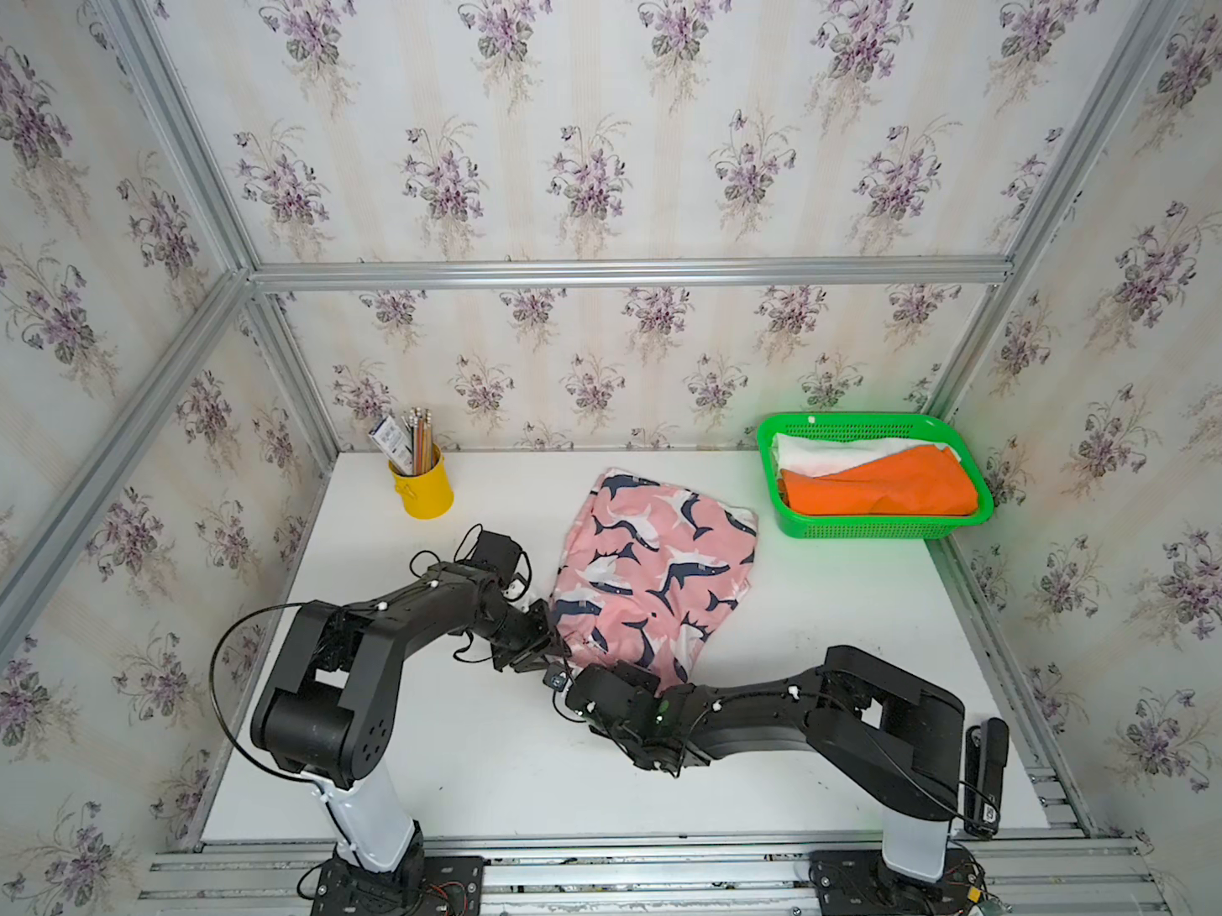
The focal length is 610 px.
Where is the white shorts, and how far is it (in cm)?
(797, 458), 111.9 cm
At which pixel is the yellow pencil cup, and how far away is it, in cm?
(428, 495), 106.2 cm
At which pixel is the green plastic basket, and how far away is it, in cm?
(798, 526), 102.8 cm
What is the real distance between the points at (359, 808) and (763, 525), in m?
0.803
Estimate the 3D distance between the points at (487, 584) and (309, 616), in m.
0.233
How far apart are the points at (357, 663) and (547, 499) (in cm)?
65.0
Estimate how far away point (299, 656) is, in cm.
49.8
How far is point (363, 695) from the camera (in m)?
0.482
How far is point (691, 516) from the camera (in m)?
1.107
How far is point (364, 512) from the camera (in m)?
1.134
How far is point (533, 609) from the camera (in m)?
0.863
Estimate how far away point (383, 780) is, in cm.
58.1
